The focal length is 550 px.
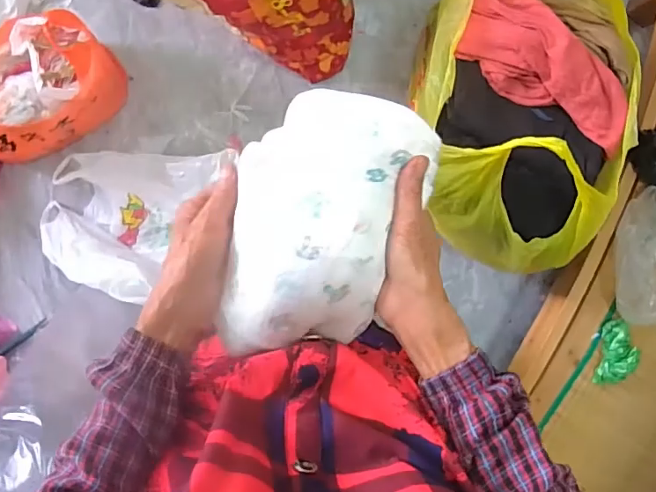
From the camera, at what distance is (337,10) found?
3.228ft

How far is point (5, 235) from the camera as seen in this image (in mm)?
1199

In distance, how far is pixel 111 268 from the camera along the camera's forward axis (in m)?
1.038

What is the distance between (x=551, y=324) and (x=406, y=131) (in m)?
0.712

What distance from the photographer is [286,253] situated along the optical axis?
374mm

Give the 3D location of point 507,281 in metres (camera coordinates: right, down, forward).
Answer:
(0.429, 0.070, 1.251)

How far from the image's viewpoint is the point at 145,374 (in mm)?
352

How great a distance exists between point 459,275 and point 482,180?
54.6cm

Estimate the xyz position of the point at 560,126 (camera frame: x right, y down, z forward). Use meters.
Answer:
(0.338, -0.181, 0.725)

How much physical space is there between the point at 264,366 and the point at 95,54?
0.872 metres

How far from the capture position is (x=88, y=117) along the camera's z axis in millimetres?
1070

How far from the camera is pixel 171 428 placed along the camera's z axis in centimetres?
34.9

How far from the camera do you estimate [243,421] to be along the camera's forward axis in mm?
336

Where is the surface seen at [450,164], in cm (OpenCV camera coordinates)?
(16.4, -11.1, 71.1)

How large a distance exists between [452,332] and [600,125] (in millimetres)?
519

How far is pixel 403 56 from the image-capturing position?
1.218m
